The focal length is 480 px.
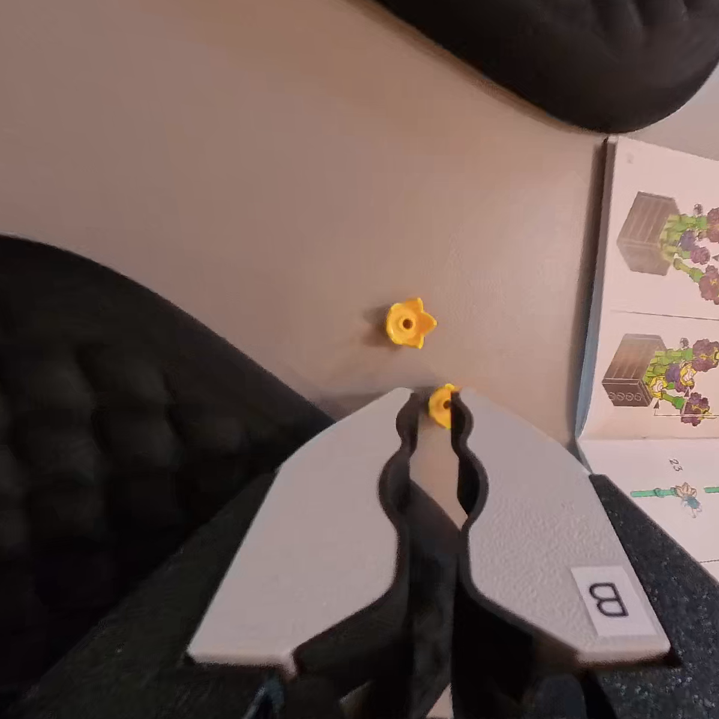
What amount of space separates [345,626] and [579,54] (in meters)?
0.153

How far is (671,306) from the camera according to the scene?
0.159 metres

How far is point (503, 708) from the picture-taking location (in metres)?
0.143

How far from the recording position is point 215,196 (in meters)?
0.141

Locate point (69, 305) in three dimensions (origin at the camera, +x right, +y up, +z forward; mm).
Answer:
(-61, 10, 120)

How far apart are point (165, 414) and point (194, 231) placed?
0.049 metres

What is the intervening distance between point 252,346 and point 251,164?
4.7cm

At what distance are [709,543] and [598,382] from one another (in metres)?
0.064

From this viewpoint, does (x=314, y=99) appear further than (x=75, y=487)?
Yes

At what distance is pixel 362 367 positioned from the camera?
14.9cm

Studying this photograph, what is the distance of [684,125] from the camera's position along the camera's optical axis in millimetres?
162

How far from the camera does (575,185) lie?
0.514ft

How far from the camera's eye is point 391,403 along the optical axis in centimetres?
11.8

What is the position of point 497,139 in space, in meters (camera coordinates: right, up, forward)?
(0.044, 0.065, 0.152)

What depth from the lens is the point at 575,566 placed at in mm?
67

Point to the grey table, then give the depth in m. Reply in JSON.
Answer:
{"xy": [177, 131], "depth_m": 0.139}

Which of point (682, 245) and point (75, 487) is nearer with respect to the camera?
point (75, 487)
